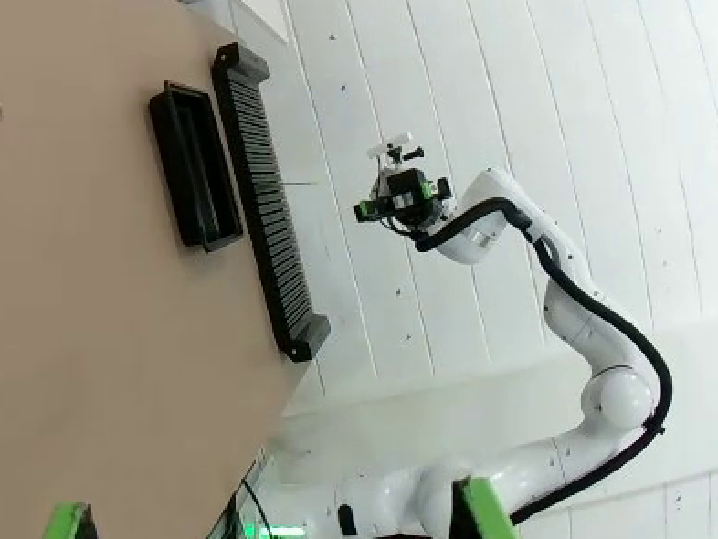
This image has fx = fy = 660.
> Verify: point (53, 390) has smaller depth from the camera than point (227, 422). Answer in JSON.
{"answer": true}
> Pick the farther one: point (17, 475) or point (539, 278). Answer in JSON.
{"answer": "point (539, 278)"}
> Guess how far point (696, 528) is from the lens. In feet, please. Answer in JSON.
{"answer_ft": 7.1}
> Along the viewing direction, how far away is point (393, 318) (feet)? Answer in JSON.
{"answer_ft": 7.1}
